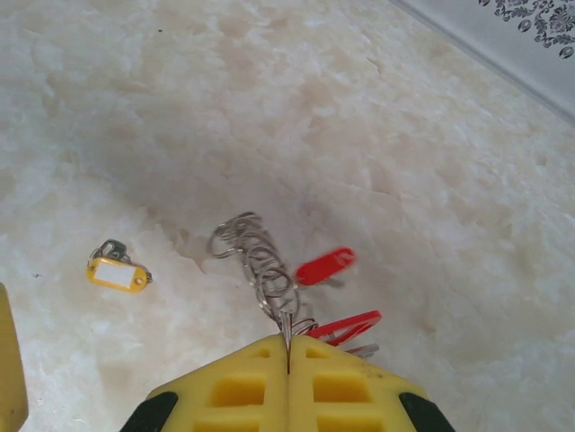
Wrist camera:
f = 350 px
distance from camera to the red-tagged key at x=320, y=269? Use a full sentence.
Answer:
The distance between the lens and the red-tagged key at x=320, y=269 is 319 mm.
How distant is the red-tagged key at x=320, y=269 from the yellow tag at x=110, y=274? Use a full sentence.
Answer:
The distance from the yellow tag at x=110, y=274 to the red-tagged key at x=320, y=269 is 177 mm.
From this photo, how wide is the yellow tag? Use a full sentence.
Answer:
A gripper closing on the yellow tag needs an opening of about 22 mm.
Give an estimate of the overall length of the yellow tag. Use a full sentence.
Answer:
Taking its longest dimension, the yellow tag measures about 50 mm.
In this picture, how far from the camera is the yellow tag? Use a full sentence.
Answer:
The image puts the yellow tag at a depth of 288 mm.
